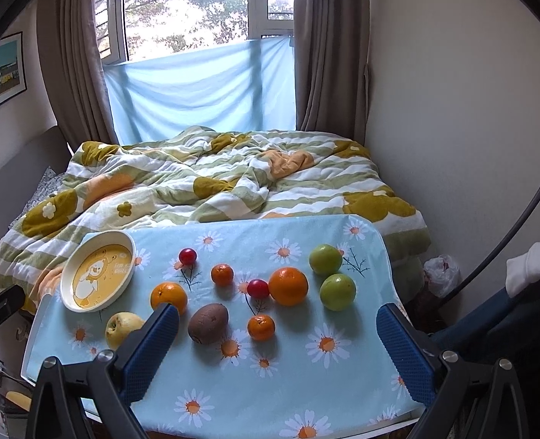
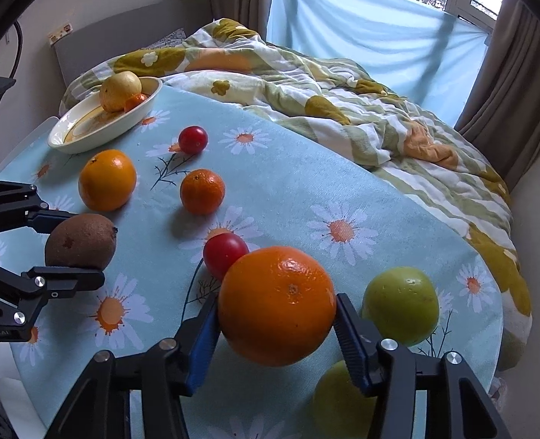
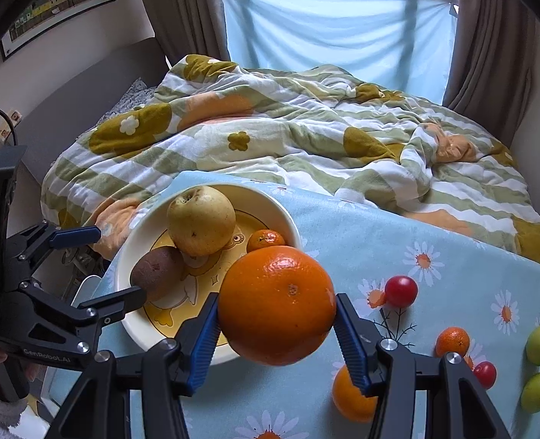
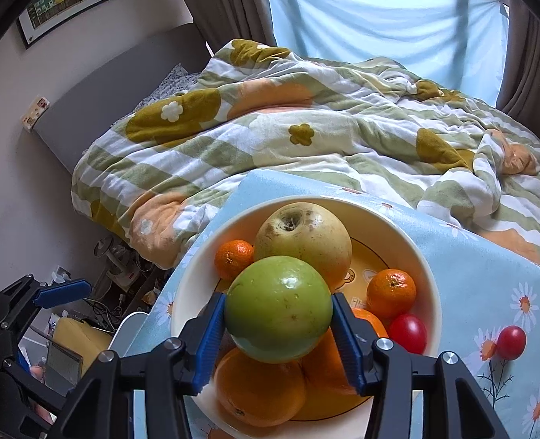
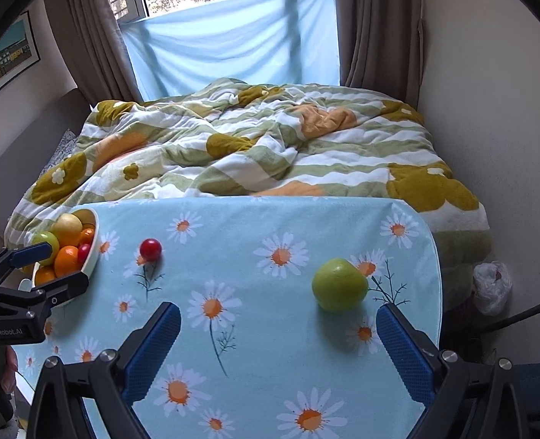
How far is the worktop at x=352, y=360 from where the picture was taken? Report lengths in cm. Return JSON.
{"answer_cm": 18.3}

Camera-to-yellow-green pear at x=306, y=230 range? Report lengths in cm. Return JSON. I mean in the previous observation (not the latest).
{"answer_cm": 14.2}

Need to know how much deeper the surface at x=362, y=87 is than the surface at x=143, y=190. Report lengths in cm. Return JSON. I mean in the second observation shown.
{"answer_cm": 64.1}

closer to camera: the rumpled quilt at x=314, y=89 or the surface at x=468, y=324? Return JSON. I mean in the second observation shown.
{"answer": "surface at x=468, y=324"}

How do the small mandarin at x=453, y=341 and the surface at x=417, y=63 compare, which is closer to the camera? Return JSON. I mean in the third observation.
{"answer": "small mandarin at x=453, y=341"}

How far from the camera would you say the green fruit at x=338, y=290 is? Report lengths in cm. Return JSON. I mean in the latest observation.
{"answer_cm": 19.1}

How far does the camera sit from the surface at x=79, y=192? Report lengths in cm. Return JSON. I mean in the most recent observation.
{"answer_cm": 68.6}

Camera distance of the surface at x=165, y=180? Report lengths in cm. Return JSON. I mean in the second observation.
{"answer_cm": 20.8}

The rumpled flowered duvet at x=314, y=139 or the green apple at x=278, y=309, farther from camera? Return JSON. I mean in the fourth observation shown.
{"answer": "rumpled flowered duvet"}

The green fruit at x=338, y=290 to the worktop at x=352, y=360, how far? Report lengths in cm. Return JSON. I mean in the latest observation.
{"answer_cm": 7.5}

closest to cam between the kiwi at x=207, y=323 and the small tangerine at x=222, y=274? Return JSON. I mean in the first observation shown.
{"answer": "kiwi"}

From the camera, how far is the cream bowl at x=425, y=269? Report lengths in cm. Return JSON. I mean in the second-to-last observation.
{"answer_cm": 14.0}

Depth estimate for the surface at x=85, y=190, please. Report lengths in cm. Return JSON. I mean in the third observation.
{"answer_cm": 61.2}

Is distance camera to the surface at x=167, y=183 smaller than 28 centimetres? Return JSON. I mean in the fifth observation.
{"answer": false}

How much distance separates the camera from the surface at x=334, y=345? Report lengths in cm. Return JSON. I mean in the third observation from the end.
{"answer_cm": 18.1}

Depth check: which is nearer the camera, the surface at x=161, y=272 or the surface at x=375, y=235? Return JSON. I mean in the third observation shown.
{"answer": "surface at x=161, y=272"}

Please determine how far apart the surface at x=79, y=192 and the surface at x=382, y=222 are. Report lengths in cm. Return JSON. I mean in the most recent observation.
{"answer_cm": 98.4}

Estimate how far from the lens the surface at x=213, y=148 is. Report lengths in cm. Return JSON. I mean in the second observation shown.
{"answer_cm": 24.0}

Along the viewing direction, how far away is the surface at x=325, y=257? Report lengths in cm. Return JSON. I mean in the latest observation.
{"answer_cm": 25.9}

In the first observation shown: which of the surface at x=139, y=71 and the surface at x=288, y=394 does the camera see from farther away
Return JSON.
{"answer": "surface at x=139, y=71"}

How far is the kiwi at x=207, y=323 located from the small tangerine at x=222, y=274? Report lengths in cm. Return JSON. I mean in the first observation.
{"answer_cm": 8.8}

